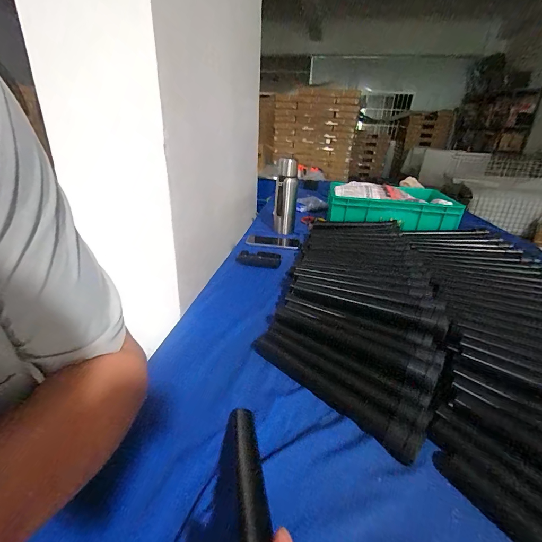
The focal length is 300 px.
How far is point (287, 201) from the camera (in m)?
0.954
